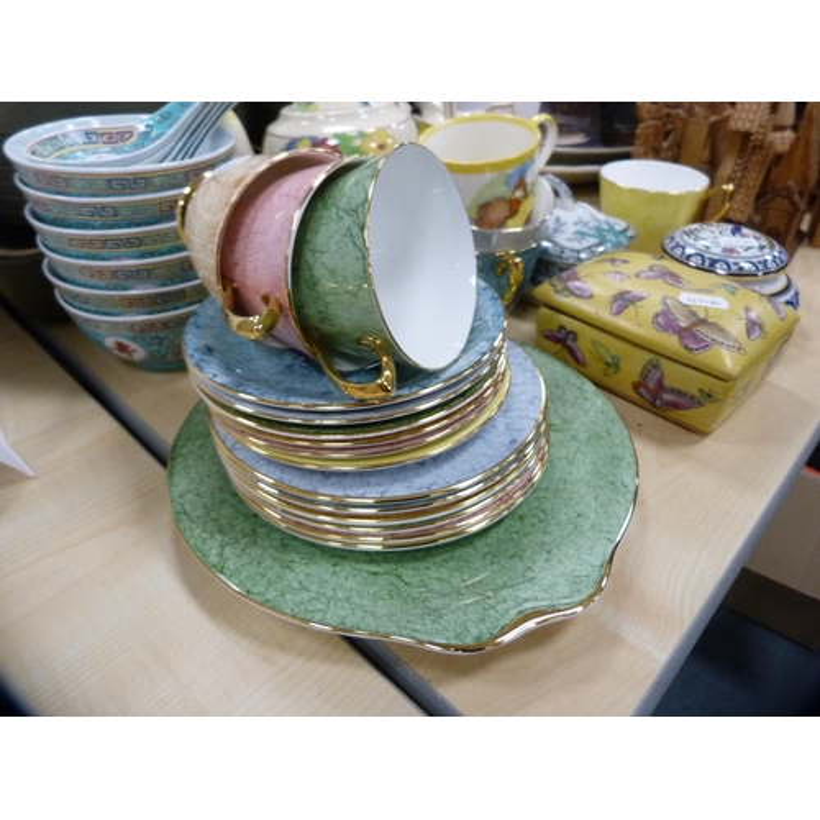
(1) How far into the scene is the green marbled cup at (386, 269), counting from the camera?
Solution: 40.2 centimetres.
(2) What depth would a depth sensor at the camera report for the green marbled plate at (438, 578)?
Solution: 38.0 centimetres.
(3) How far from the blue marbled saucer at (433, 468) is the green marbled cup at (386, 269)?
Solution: 9.3 centimetres.
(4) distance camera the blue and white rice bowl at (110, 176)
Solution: 44.0 centimetres.
